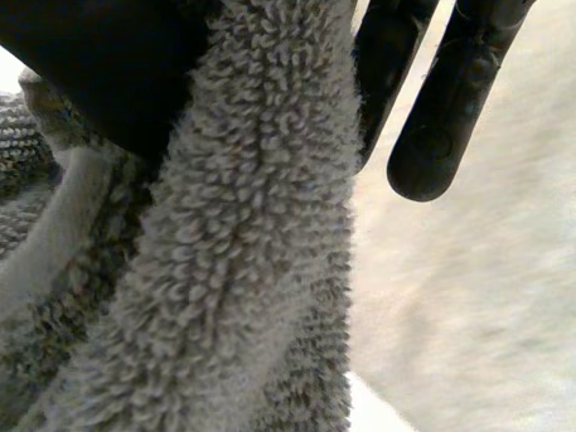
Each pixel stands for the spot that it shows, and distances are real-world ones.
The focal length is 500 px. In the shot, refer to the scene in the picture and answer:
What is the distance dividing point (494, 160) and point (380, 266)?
0.615ft

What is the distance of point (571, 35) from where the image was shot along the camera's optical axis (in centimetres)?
55.3

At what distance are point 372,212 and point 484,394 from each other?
0.804ft

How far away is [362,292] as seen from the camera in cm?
65.2

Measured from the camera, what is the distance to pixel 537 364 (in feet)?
1.794

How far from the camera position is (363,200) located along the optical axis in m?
0.663

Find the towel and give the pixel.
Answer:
(233, 267)

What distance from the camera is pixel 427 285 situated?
611 millimetres

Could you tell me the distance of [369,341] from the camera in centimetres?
64.1

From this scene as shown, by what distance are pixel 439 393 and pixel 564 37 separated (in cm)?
43.0

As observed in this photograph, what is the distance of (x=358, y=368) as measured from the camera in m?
0.621

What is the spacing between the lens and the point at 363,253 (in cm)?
65.6

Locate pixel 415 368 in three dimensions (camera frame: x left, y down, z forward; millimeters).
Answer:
(-152, 182, 611)

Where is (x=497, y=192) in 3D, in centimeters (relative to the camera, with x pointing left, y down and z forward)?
(-24.0, -2.8, 58.0)

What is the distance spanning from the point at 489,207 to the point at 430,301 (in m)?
0.131
